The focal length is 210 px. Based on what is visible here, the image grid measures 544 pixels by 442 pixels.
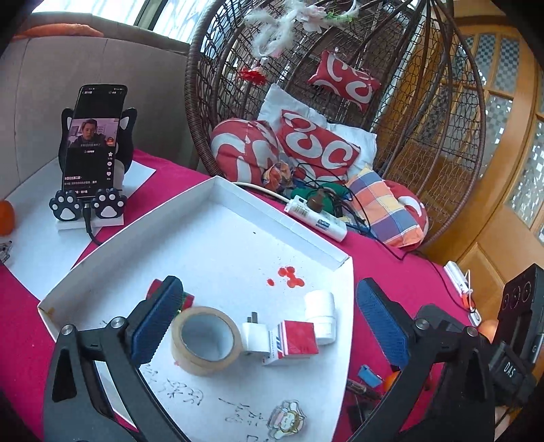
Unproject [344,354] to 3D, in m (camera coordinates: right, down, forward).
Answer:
(0.078, 0.135, 0.175)

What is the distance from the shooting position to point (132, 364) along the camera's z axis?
4.5 cm

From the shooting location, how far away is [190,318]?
13.4 cm

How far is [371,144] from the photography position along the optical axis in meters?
0.854

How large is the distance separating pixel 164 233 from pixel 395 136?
1035 mm

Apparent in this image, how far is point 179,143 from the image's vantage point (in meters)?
0.841

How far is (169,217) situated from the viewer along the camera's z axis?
24.1 centimetres

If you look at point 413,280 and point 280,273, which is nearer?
point 280,273

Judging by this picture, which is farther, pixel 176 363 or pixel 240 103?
pixel 240 103

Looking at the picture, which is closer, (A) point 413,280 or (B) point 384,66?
(A) point 413,280

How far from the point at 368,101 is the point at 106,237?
3.466 ft

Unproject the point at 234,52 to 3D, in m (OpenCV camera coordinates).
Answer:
(-0.109, -0.530, 0.486)

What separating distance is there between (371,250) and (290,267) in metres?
0.256

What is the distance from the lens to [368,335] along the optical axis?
9.73 inches

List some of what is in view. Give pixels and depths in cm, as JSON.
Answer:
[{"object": "tape roll", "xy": [206, 340], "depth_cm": 13.2}, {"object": "white tray", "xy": [306, 238], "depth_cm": 32.2}, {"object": "table", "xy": [391, 272], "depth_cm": 40.6}]

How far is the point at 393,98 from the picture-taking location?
809mm

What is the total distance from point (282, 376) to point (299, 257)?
0.606 feet

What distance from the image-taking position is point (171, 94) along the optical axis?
1.869 feet
